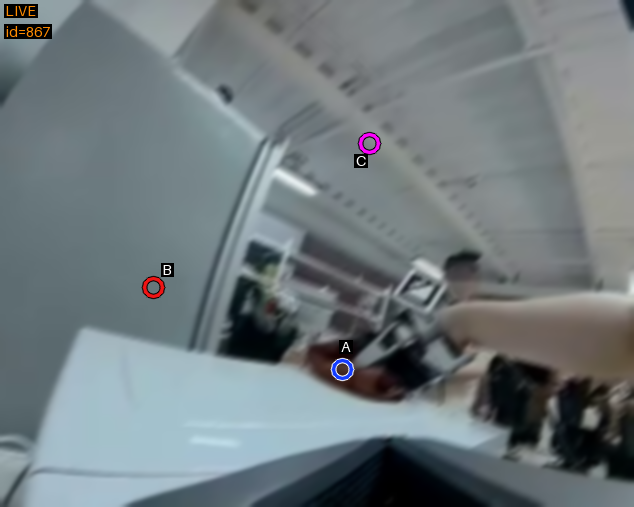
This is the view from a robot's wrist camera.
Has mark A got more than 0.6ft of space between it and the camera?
Yes
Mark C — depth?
Approximately 8.7ft
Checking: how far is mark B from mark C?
Approximately 8.1ft
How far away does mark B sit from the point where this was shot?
Approximately 1.9ft
